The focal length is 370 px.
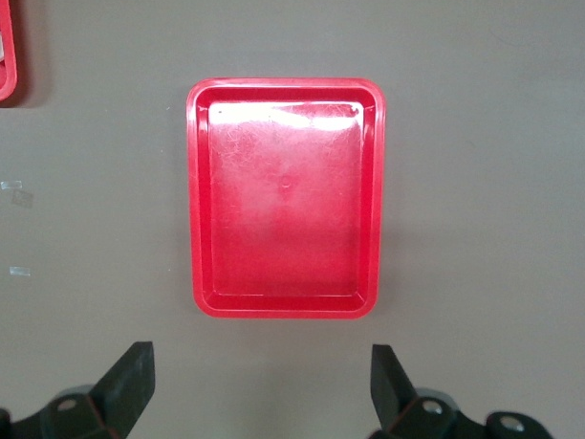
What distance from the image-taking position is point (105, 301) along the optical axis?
1.851 feet

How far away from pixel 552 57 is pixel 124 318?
721 mm

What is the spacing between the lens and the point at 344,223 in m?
0.54

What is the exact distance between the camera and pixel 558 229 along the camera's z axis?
1.761ft

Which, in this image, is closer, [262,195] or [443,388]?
[262,195]

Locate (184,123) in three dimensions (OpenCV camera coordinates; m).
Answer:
(-0.153, -0.135, 0.520)

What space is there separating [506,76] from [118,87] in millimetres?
538

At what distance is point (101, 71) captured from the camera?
510 millimetres

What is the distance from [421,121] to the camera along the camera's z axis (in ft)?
1.69

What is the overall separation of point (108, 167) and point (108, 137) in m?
0.04

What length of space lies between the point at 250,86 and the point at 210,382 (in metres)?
0.45

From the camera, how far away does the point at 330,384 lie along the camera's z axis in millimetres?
582

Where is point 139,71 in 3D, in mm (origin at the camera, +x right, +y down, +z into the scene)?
(-213, -206, 510)

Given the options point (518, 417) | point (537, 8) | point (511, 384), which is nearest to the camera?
point (518, 417)

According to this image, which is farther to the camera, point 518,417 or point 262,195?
point 262,195

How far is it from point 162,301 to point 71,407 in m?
0.48

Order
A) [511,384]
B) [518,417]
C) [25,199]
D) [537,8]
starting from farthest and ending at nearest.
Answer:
[511,384], [25,199], [537,8], [518,417]

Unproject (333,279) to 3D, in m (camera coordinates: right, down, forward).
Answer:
(0.060, 0.090, 0.552)

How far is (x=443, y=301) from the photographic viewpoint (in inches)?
21.93

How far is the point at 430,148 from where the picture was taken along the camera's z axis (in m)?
0.52

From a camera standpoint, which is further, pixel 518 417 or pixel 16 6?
pixel 16 6

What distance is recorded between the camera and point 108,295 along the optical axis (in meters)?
0.56

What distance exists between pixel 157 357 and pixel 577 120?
2.327ft
